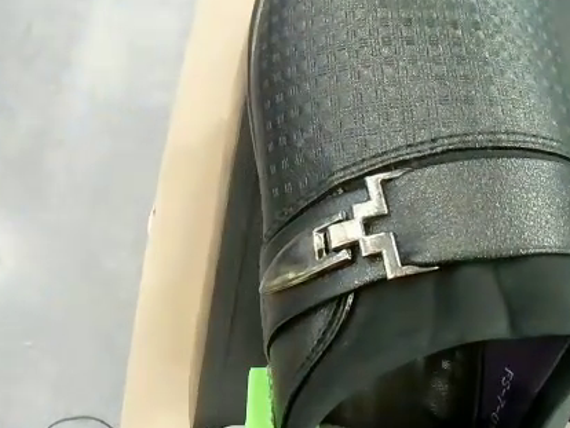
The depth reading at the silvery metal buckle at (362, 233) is 95 millimetres.
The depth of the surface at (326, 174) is 104 millimetres.
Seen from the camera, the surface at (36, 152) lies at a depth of 1093 millimetres.
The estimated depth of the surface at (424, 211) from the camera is 93 millimetres.
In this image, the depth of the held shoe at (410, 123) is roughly 100 millimetres.
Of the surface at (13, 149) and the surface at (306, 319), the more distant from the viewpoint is the surface at (13, 149).
